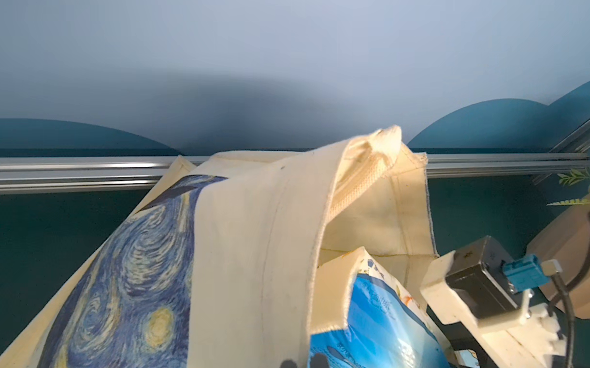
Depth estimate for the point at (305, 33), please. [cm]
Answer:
Roughly 36.1 centimeters from the viewpoint.
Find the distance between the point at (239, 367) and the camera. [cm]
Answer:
Depth: 12.8 centimeters.
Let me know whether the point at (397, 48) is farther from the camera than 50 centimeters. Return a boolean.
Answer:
False
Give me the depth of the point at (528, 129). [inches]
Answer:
Estimated at 25.4 inches.
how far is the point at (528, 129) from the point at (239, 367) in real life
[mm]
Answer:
About 737 millimeters apart.
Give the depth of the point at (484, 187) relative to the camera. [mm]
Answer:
The depth is 652 millimeters.
